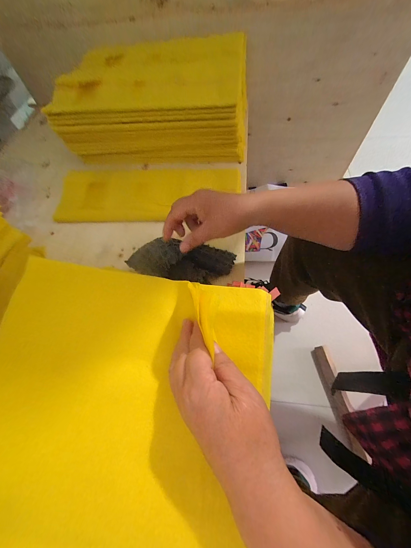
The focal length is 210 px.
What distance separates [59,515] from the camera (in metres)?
0.18

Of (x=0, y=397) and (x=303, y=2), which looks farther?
(x=303, y=2)

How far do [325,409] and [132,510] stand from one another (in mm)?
607

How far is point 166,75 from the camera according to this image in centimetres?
49.8

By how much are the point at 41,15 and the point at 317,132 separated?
0.78 metres

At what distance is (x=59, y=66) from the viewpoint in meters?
0.61

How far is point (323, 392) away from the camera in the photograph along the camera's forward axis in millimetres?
620

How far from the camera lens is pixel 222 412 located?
155mm

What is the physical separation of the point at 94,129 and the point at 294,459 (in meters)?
0.88

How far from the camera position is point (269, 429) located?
158 mm

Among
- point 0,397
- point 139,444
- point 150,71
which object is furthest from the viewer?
point 150,71

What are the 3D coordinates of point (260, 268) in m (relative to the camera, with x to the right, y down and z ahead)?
(0.207, -0.020, 0.799)

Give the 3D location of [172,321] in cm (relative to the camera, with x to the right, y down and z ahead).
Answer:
(-3.8, 5.6, 25.1)

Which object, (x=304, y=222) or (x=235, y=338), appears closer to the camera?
(x=235, y=338)

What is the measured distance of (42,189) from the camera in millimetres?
467

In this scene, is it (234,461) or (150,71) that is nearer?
(234,461)

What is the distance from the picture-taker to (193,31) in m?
0.54

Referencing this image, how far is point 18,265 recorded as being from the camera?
332 mm

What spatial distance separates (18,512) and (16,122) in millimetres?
979

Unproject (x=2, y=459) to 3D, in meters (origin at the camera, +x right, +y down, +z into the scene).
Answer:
(-0.194, 0.178, 0.203)

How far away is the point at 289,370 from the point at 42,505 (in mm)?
626

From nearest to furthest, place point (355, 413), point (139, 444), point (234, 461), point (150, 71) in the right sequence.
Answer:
point (234, 461)
point (139, 444)
point (355, 413)
point (150, 71)

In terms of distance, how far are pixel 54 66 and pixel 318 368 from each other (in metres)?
1.16
